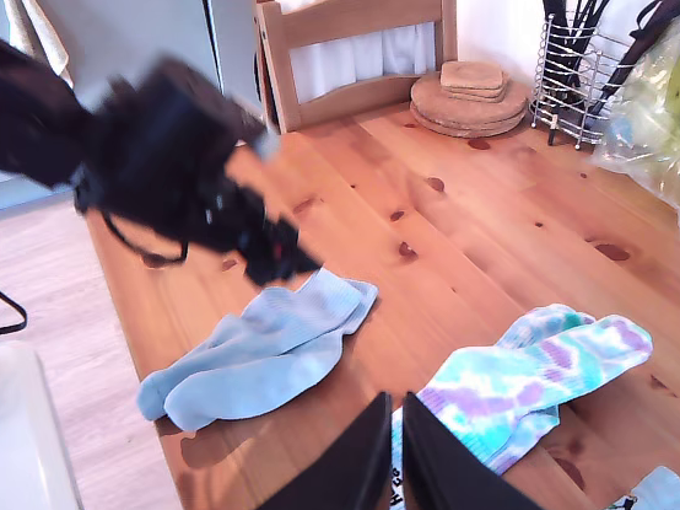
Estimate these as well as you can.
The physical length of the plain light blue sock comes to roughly 235 mm.
